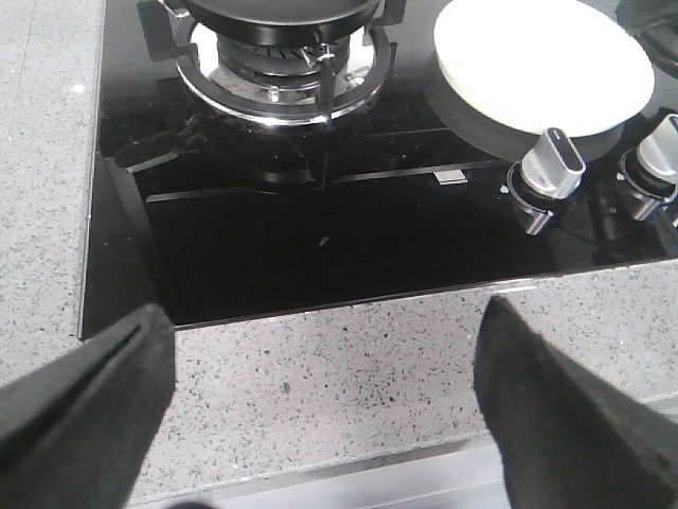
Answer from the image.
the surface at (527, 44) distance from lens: 46.7 cm
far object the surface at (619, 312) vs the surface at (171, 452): the surface at (619, 312)
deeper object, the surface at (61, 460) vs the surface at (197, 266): the surface at (197, 266)
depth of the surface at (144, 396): 9.2 cm
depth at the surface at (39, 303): 30.2 cm
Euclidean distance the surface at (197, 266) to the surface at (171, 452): 10.7 cm
